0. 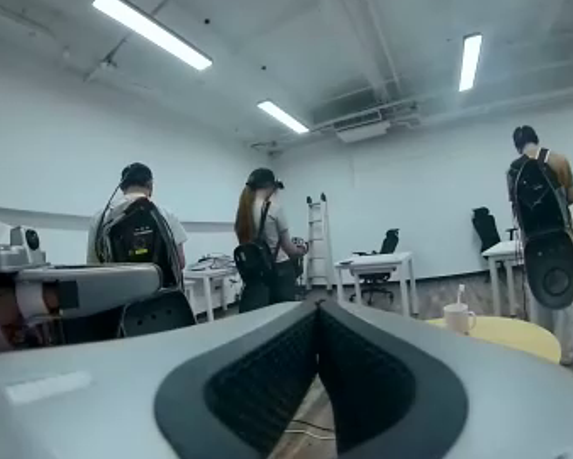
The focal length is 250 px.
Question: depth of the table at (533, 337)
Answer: 0.58 m

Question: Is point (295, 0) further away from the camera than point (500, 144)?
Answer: No

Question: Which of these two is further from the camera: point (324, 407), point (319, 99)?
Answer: Point (319, 99)

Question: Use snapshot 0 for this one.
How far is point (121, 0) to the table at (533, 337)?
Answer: 2.98 m

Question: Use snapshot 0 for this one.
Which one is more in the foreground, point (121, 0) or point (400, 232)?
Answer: Point (121, 0)

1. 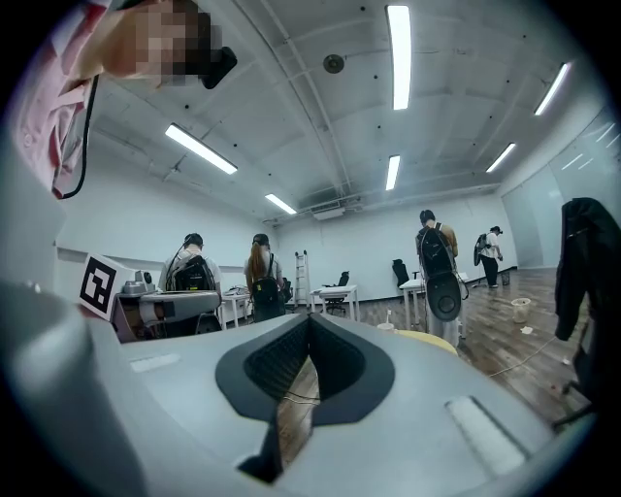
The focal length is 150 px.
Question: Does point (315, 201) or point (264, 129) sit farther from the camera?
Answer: Point (315, 201)

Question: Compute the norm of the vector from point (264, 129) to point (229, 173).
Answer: 0.94 m

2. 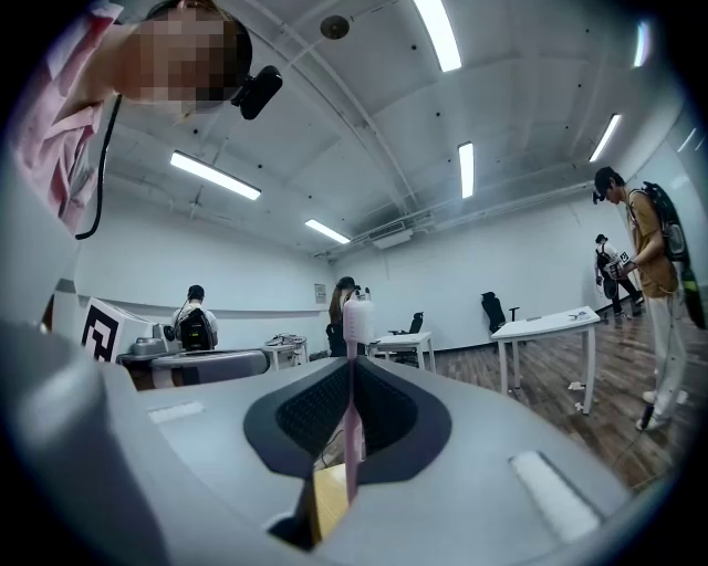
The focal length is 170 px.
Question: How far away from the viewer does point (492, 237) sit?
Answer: 2.98 m

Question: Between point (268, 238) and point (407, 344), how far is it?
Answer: 3.53 m

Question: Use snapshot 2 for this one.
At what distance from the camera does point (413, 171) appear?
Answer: 2.76 m

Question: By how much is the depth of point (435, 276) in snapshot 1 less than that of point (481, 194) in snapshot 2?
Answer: 1.85 m

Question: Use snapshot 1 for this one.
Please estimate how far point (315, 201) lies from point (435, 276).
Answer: 3.97 m

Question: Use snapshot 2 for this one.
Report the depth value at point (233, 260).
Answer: 2.85 m

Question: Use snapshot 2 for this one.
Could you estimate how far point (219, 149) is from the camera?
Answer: 1.28 m

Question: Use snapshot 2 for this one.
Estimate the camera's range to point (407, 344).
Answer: 1.90 m

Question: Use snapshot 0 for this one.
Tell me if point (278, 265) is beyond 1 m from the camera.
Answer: Yes

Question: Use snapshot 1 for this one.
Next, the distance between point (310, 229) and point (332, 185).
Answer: 1.71 m

